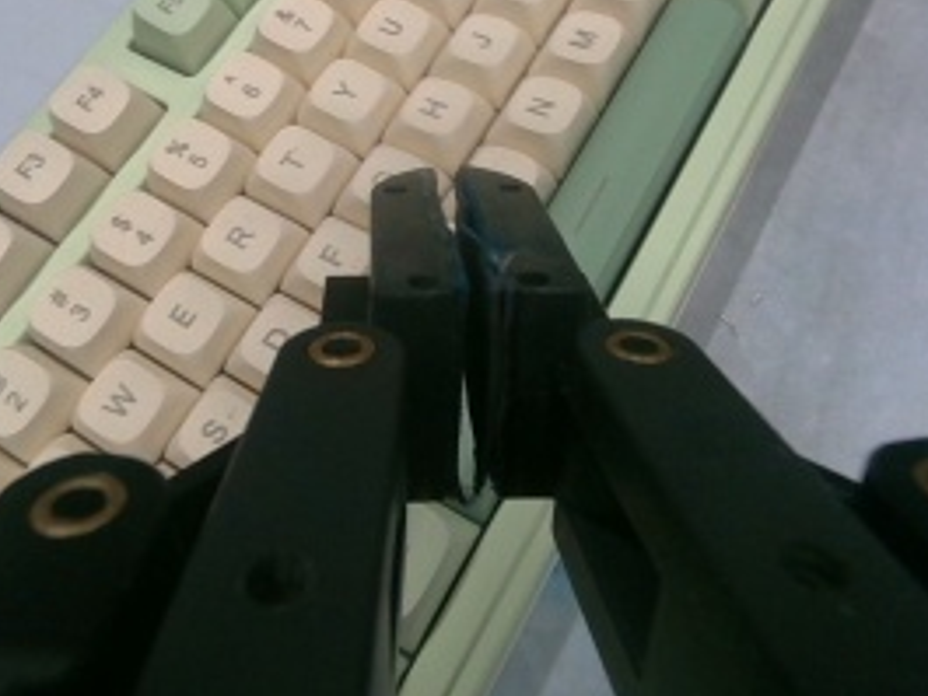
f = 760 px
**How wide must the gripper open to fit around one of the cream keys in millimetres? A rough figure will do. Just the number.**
16

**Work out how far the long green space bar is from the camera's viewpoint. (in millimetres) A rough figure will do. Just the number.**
148

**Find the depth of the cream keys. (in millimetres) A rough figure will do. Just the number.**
146

